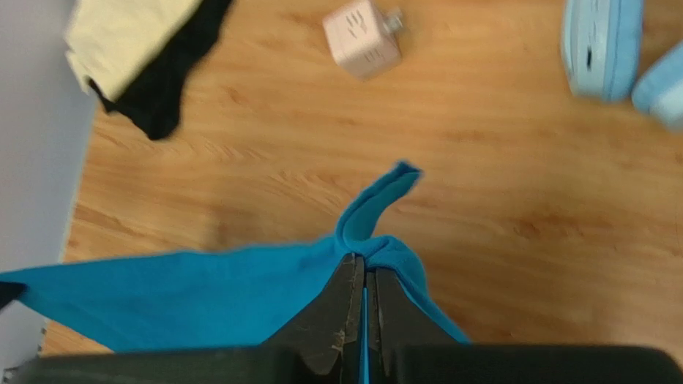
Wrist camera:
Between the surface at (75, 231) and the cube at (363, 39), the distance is 57 centimetres.
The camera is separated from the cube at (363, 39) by 49 centimetres.
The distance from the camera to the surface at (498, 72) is 47 centimetres.
